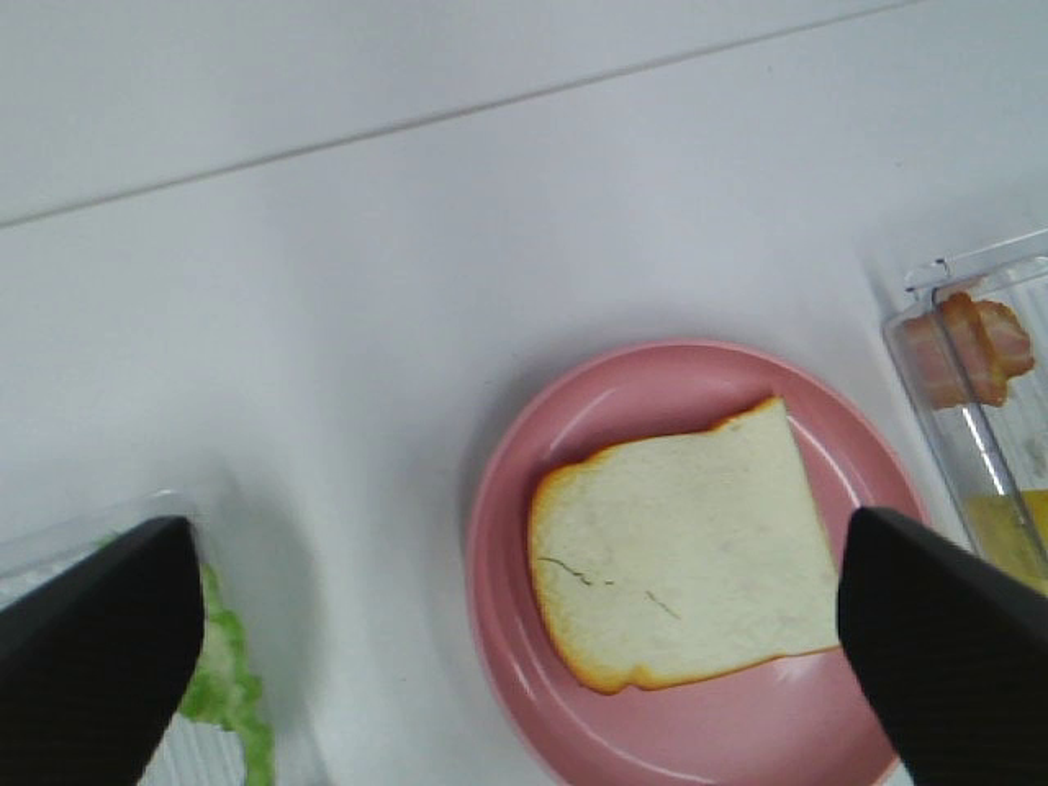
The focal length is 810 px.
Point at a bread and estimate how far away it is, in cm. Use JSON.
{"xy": [682, 564], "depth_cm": 34.3}
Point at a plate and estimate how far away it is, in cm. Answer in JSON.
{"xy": [788, 721], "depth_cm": 35.9}
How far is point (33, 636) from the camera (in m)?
0.084
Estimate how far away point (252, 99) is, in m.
0.394
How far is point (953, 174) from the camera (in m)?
0.434
